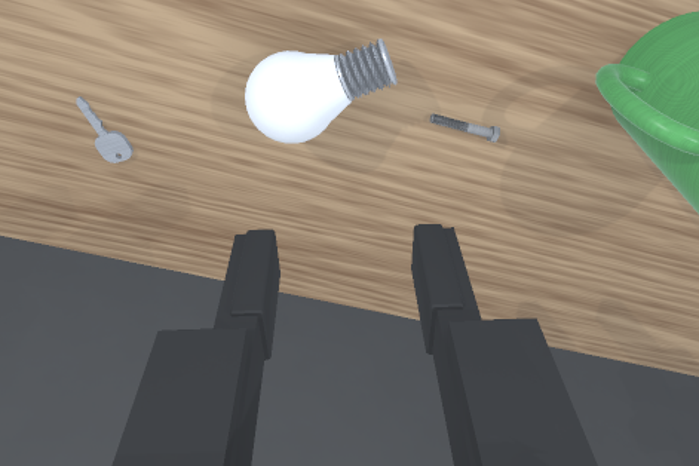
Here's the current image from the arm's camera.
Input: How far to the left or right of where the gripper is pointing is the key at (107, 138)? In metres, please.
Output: 0.144m to the left, approximately.
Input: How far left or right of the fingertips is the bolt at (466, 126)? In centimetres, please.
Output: Estimate: 7.6cm to the right.
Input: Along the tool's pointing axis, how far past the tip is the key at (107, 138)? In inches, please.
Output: Approx. 6.5in.
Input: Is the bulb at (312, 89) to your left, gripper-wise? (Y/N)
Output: Y
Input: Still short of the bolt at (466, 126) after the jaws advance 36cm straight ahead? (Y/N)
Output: N
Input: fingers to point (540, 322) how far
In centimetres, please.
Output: Looks like 32.0cm.
